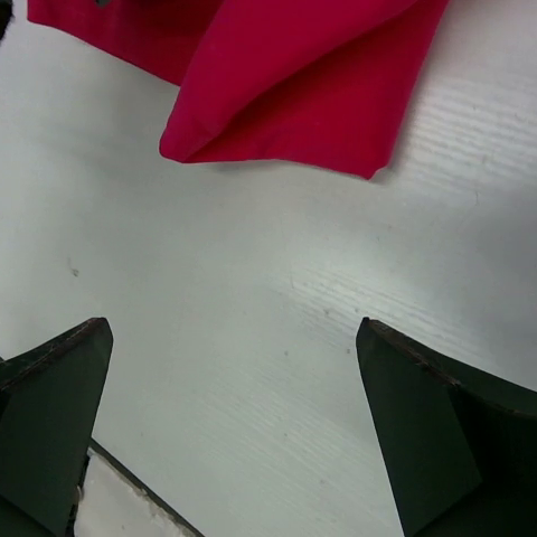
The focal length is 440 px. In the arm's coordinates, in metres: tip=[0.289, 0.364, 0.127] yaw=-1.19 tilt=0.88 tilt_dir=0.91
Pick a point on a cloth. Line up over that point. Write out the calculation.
Cloth: pixel (298, 81)
Spot straight below the gripper: (345, 279)
Offset right in the image ≈ -0.023 m
Offset up in the image ≈ 0.107 m
Image right, in the arm's axes = (cos(yaw), sin(yaw)) = (cos(-1.19), sin(-1.19)) = (0.372, -0.928)
Image up, in the arm's axes = (-sin(yaw), cos(yaw)) = (0.928, 0.372)
Move = offset right * image right + offset up * image up = -0.023 * (0.372, -0.928) + 0.107 * (0.928, 0.372) = (0.091, 0.061) m
Goal = tip + move = (0.289, 0.364) + (0.091, 0.061) = (0.380, 0.425) m
Distance to move = sqrt(0.091^2 + 0.061^2) = 0.110 m
Already lined up (within 0.02 m)? 0.110 >= 0.02, so no
